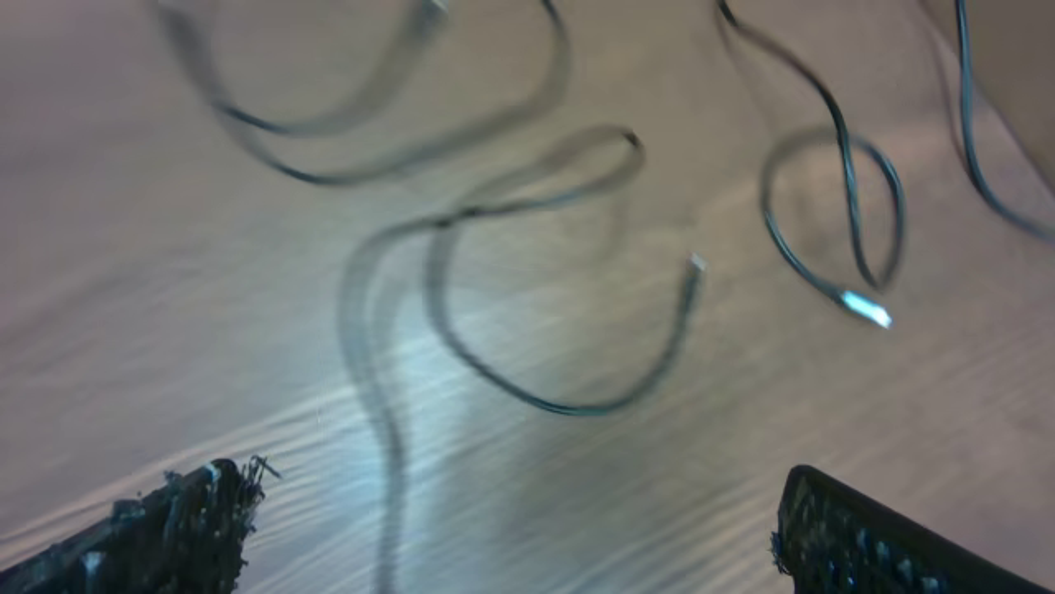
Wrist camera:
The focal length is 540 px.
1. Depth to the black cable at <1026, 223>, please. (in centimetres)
36.8 centimeters.
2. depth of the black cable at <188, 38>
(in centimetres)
35.6 centimeters.
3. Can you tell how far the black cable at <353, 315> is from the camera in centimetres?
32.8 centimeters.
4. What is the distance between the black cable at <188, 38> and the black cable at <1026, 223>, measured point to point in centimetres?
58.7 centimeters.
